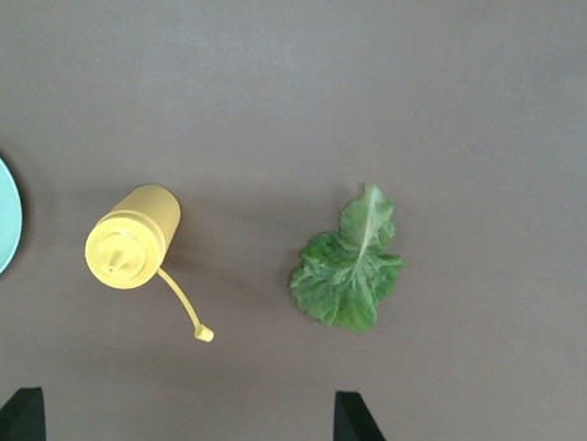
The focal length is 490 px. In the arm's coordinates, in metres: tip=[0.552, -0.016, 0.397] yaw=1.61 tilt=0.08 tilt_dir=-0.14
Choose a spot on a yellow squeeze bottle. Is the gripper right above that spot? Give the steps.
Yellow squeeze bottle: at (129, 241)
Spot straight below the gripper: (219, 207)
Gap right in the image ≈ -0.067 m
Gap up in the image ≈ 0.002 m
Image right, in the arm's axes = (cos(yaw), sin(yaw)) = (cos(1.61), sin(1.61)) = (-0.039, 0.999)
Image up, in the arm's axes = (-sin(yaw), cos(yaw)) = (-0.999, -0.039)
Move = gap right × image right + gap up × image up = -0.067 × (-0.039, 0.999) + 0.002 × (-0.999, -0.039) = (0.001, -0.067) m
Target = tip + move = (0.552, -0.016) + (0.001, -0.067) = (0.553, -0.083) m
Length of the move = √(0.001² + (-0.067)²) = 0.067 m
Lined up (within 0.02 m)? 0.067 ≥ 0.02, so no
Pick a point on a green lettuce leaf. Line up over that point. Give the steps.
Green lettuce leaf: at (346, 273)
Spot straight below the gripper: (219, 207)
Gap right in the image ≈ 0.143 m
Gap up in the image ≈ -0.073 m
Image right, in the arm's axes = (cos(yaw), sin(yaw)) = (cos(1.61), sin(1.61)) = (-0.039, 0.999)
Image up, in the arm's axes = (-sin(yaw), cos(yaw)) = (-0.999, -0.039)
Move = gap right × image right + gap up × image up = 0.143 × (-0.039, 0.999) + (-0.073) × (-0.999, -0.039) = (0.067, 0.146) m
Target = tip + move = (0.552, -0.016) + (0.067, 0.146) = (0.619, 0.130) m
Length of the move = √(0.067² + 0.146²) = 0.161 m
Lined up before moving (within 0.02 m)? 0.161 ≥ 0.02, so no
